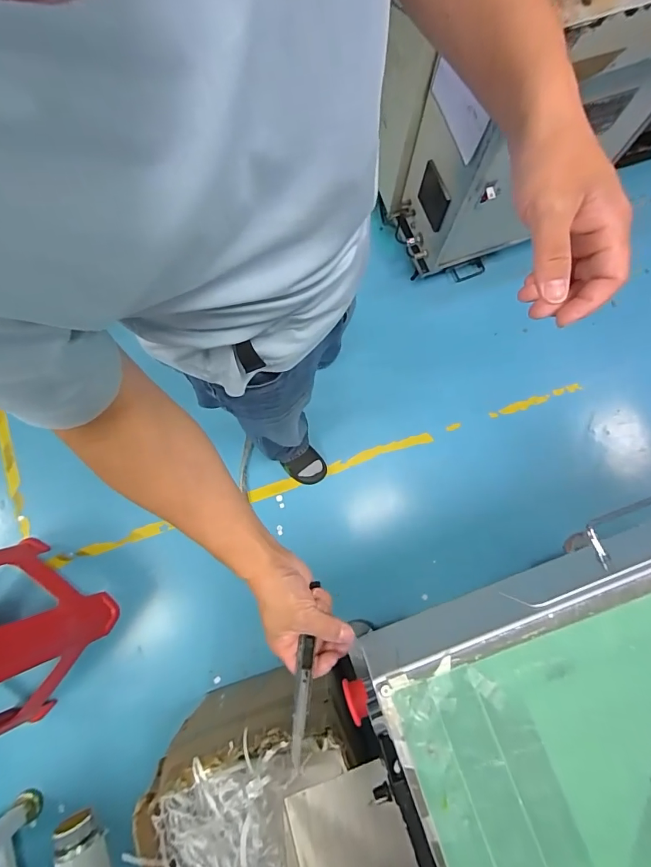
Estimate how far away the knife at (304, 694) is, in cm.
42.3
